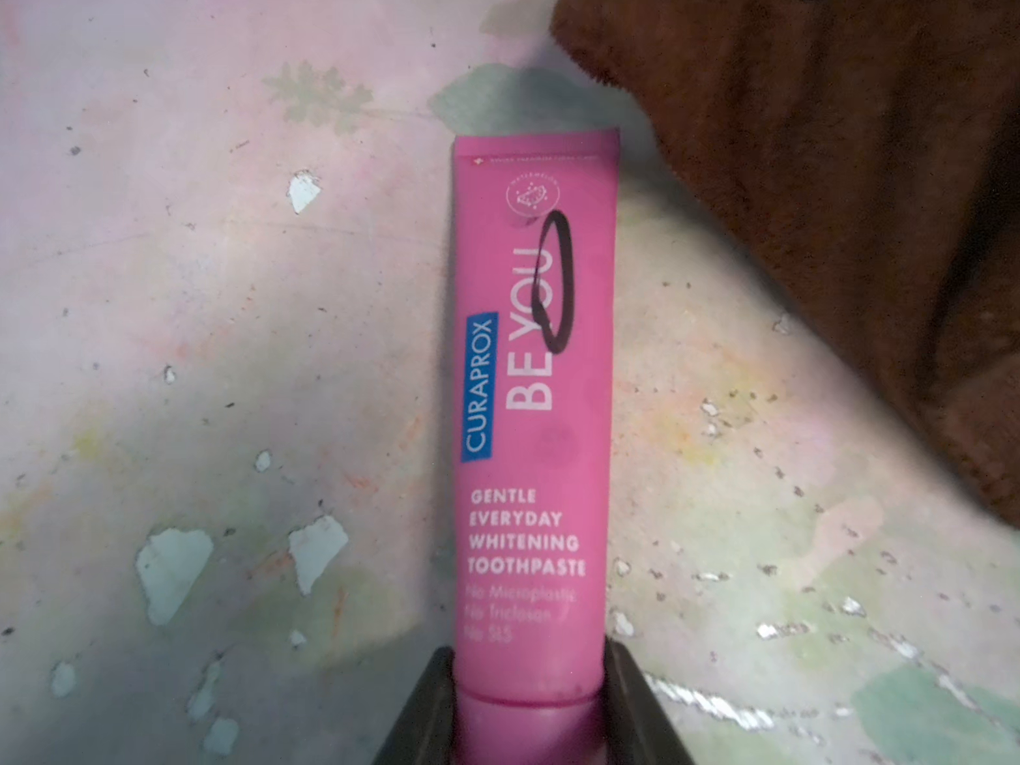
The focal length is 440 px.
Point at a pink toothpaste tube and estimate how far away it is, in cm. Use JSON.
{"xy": [534, 185], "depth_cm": 10.8}
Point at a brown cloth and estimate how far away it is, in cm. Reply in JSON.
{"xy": [921, 136], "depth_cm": 7.8}
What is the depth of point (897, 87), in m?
0.076
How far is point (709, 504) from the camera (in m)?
0.102
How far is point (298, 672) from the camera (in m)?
0.097
